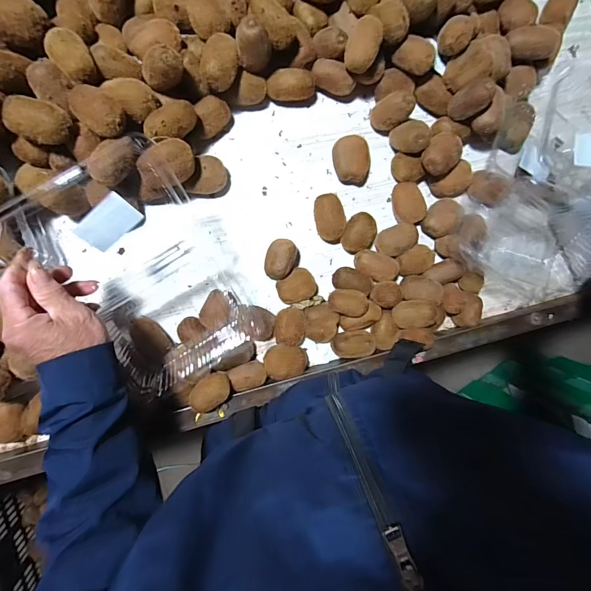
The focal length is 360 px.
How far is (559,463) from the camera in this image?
23.7 cm

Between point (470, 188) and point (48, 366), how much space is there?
0.579 m

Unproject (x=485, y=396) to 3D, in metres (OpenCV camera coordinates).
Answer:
(0.657, 0.340, 1.284)

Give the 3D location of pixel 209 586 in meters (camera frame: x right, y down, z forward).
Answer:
(-0.047, 0.155, 0.202)

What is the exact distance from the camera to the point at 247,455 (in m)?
0.289

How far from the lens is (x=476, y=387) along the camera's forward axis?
1.322 m

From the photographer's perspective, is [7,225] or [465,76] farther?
[465,76]

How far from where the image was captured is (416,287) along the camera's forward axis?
51.5 cm

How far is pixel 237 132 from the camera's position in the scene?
48.8cm

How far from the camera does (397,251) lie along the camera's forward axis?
508 mm

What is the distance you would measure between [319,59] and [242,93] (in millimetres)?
121

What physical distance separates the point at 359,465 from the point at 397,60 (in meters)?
0.514

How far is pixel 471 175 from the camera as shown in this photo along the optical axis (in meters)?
0.527

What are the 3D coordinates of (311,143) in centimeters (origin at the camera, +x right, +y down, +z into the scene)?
(2.3, -22.7, 51.0)

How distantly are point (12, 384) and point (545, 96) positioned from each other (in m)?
0.896

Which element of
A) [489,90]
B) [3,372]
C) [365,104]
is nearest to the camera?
[3,372]

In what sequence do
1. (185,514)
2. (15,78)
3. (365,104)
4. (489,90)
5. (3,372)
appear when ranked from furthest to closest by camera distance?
(365,104), (489,90), (3,372), (15,78), (185,514)

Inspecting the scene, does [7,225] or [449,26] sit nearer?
[7,225]

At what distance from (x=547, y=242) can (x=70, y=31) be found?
28.04 inches

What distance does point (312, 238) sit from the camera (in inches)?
20.45

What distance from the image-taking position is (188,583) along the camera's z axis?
0.667ft

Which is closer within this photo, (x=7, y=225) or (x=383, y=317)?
(x=7, y=225)

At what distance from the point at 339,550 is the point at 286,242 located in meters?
0.352
